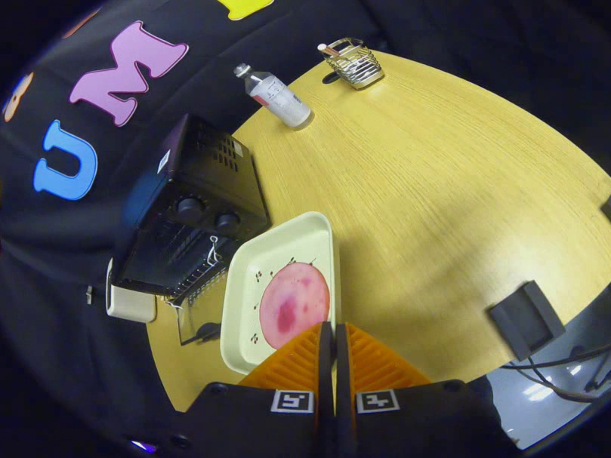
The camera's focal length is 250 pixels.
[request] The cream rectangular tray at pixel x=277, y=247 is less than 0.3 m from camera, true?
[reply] yes
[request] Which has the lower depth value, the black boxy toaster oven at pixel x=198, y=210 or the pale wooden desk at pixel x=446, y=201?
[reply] The pale wooden desk.
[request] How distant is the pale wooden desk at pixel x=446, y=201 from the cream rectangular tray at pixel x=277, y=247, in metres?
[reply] Straight line: 0.196 m.
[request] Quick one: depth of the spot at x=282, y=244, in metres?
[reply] 0.244 m, roughly.
